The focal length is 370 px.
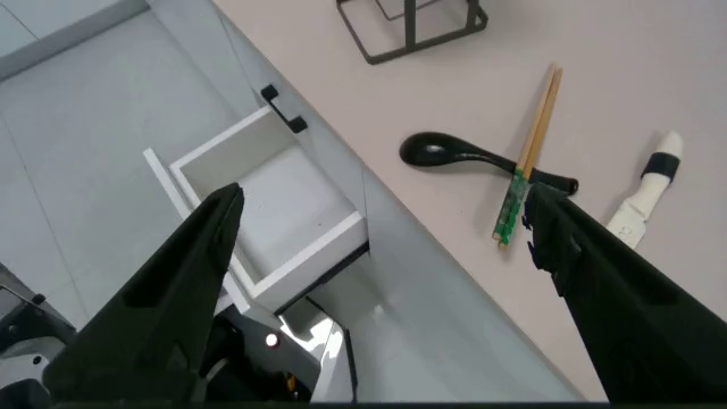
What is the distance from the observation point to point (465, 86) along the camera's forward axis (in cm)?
40.1

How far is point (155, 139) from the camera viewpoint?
4.373 feet

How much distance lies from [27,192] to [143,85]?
1.820 ft

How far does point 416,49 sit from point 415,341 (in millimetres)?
813

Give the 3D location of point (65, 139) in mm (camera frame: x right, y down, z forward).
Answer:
(-1119, -255, 1371)

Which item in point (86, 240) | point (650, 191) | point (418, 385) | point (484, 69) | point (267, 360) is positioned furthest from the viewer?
point (86, 240)

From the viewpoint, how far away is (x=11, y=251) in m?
1.231

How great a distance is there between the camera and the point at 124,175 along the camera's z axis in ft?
4.219

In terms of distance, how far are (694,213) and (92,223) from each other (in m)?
1.509

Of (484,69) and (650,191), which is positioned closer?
(650,191)

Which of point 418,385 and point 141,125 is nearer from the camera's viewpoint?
point 418,385

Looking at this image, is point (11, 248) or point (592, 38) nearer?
point (592, 38)

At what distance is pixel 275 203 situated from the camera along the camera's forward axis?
0.816 metres

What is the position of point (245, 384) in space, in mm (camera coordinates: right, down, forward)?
(-266, 400, 831)

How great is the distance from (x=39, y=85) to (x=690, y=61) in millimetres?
2014

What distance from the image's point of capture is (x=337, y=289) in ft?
3.562

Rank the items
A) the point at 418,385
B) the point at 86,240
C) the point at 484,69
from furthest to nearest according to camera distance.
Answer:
the point at 86,240, the point at 418,385, the point at 484,69

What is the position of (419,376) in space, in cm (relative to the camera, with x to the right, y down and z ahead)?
(14.7, 45.0, 98.3)

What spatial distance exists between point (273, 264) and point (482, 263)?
53.4cm

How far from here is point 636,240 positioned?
316 millimetres

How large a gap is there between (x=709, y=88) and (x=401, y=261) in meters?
0.396

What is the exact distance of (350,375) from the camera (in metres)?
0.851

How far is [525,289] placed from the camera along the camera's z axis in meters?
0.312
